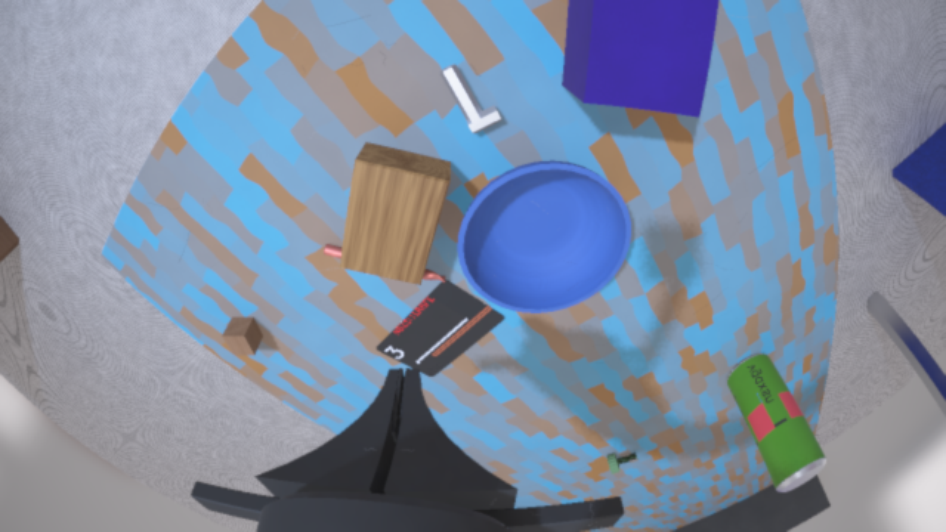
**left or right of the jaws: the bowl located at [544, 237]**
Right

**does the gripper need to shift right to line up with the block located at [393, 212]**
Nope

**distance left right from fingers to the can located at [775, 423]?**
28.8 cm to the right

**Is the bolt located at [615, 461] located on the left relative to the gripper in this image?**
Nope

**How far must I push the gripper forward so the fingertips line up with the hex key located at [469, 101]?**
~10.4 cm

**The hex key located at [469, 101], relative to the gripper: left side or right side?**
Right

